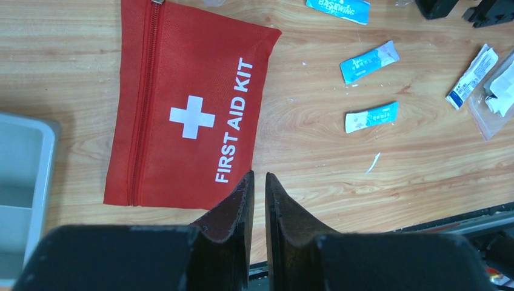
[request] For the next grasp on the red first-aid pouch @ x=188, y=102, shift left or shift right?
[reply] left
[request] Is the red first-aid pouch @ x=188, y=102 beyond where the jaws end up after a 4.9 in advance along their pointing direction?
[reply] No.
